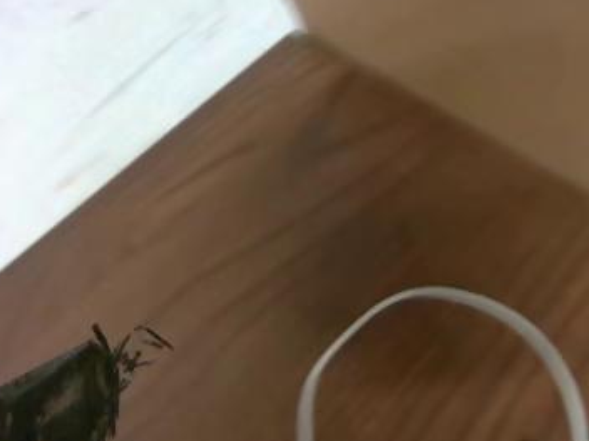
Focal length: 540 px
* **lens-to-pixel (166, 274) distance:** 32.6 centimetres
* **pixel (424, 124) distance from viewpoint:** 32.0 centimetres
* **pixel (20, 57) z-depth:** 30.4 centimetres
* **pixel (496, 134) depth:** 28.5 centimetres
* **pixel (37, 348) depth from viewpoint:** 32.9 centimetres
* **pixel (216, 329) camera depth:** 29.5 centimetres
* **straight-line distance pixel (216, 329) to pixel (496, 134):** 18.3 centimetres
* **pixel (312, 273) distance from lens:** 29.3 centimetres
